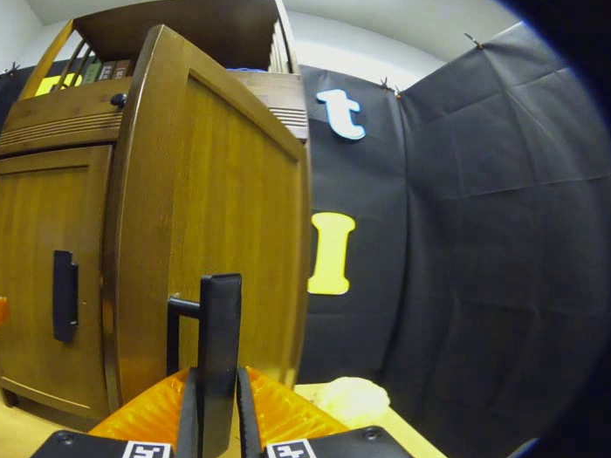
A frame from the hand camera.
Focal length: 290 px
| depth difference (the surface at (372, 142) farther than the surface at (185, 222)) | 98.1 centimetres |
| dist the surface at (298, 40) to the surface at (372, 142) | 79.7 centimetres |
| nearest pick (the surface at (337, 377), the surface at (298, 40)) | the surface at (337, 377) |
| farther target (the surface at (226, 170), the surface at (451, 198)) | the surface at (451, 198) |
